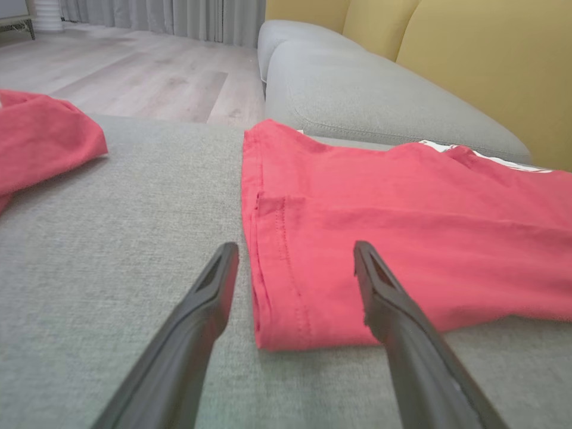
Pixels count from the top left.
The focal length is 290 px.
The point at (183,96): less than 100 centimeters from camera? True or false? false
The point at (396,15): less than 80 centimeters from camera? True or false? false
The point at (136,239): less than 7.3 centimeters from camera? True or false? false
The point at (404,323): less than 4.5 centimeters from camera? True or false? false
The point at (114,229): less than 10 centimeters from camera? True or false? false
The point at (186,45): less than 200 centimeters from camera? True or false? false
